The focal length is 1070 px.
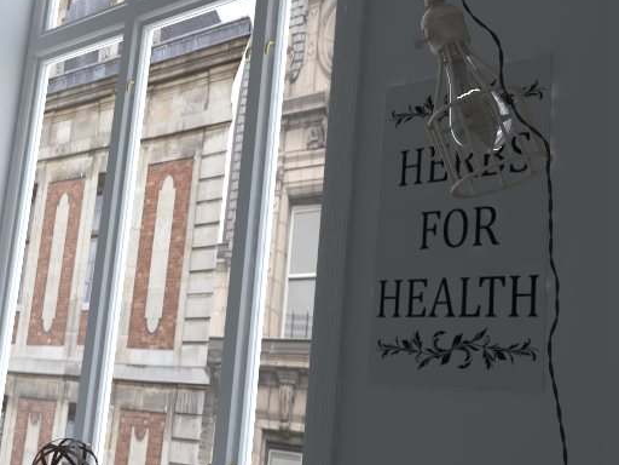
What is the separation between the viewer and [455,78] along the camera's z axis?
1.29m

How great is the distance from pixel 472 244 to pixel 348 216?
0.25 metres

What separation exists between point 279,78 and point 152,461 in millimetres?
949

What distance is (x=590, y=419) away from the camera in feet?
4.45

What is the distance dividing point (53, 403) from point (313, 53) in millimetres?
1236

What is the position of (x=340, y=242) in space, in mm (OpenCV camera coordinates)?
(49, 16, 1713)

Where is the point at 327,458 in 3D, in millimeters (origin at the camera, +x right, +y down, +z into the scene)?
(26, 339, 1658)

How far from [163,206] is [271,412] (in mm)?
673

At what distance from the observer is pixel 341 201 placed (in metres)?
1.73

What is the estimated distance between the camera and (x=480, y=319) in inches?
59.0

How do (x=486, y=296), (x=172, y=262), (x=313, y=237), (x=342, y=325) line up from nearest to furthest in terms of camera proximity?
1. (x=486, y=296)
2. (x=342, y=325)
3. (x=313, y=237)
4. (x=172, y=262)

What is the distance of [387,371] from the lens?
161 centimetres

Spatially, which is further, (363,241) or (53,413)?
(53,413)

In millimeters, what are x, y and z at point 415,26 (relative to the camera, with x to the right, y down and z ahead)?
(168, -327, 1683)

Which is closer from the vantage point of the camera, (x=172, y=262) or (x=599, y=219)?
(x=599, y=219)

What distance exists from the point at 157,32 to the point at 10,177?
744 millimetres

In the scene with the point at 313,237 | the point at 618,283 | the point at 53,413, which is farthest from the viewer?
the point at 53,413

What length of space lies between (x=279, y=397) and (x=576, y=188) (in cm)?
104

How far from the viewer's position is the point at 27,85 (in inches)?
130

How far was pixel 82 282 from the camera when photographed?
294cm

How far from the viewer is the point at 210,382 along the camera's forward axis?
2465 millimetres

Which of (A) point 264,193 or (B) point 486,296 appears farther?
(A) point 264,193

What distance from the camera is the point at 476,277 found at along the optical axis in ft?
4.97
